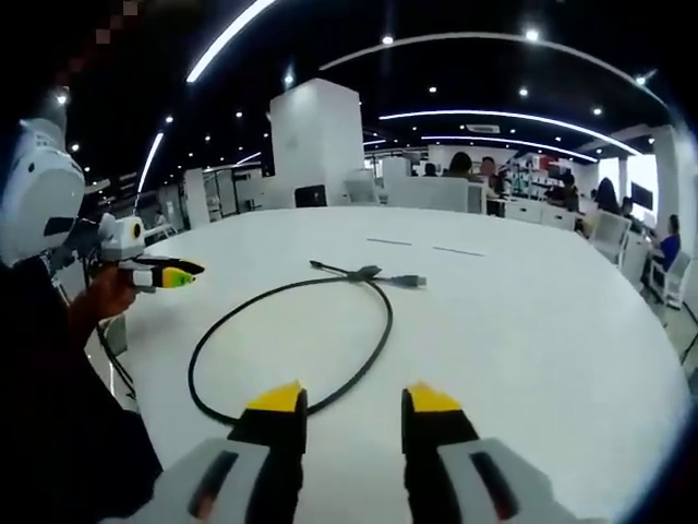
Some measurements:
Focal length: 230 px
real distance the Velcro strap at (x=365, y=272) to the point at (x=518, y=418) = 0.32 meters
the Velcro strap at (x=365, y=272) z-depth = 0.39 meters
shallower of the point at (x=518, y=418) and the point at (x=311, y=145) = the point at (x=518, y=418)
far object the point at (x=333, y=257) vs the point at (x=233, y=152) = the point at (x=233, y=152)
